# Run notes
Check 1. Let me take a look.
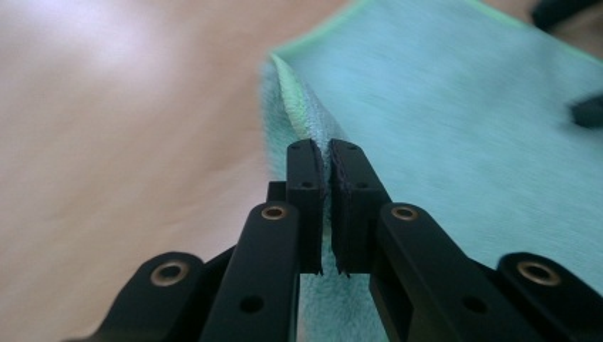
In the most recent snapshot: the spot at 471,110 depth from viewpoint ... 18 cm
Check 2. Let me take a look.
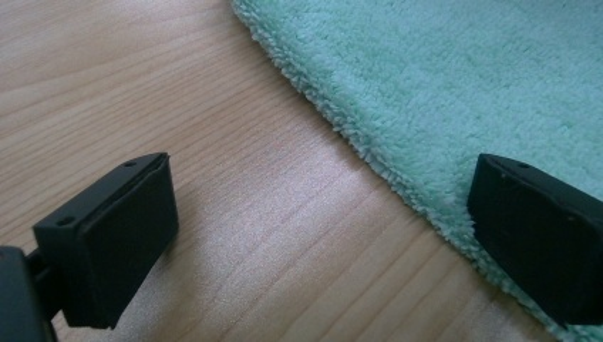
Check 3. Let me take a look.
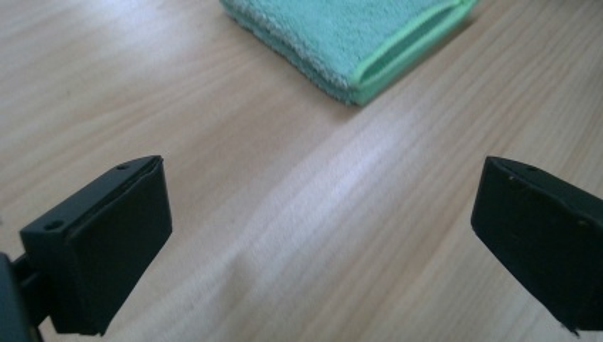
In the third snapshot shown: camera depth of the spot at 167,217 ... 8 cm
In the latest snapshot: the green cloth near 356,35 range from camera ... 17 cm
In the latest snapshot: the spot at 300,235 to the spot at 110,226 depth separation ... 8 cm
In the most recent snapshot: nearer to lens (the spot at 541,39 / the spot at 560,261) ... The spot at 560,261
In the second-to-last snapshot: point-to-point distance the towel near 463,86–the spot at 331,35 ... 5 cm
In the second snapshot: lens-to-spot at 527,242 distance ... 7 cm
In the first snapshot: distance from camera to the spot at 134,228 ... 16 cm
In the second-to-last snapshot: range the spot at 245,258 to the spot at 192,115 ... 6 cm
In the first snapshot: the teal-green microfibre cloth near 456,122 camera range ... 18 cm
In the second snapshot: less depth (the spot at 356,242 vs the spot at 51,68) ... The spot at 356,242
